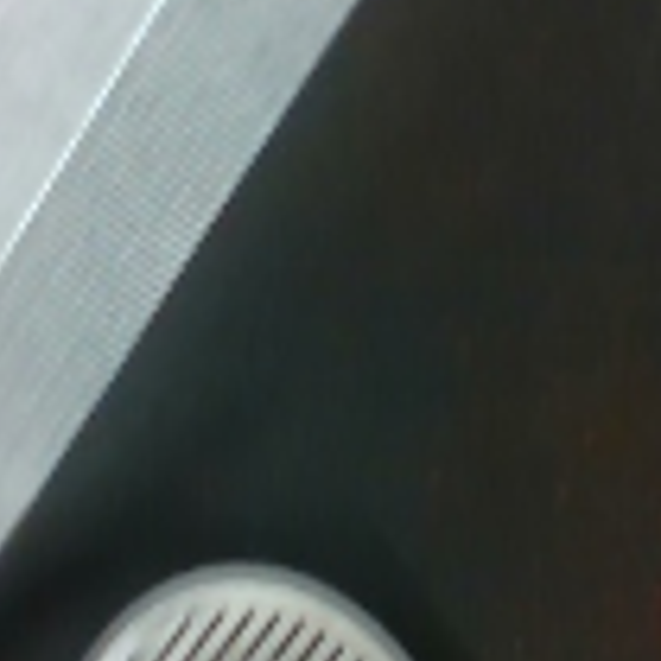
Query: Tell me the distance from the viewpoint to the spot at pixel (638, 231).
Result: The range from the camera to the spot at pixel (638, 231) is 17.8 inches.
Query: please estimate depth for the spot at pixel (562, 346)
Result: The spot at pixel (562, 346) appears at a camera distance of 18.1 inches.
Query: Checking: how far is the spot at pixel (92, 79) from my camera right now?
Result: The depth of the spot at pixel (92, 79) is 18.8 inches.
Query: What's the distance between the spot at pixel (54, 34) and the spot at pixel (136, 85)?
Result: Taking depth into account, the spot at pixel (54, 34) and the spot at pixel (136, 85) are 1.1 inches apart.
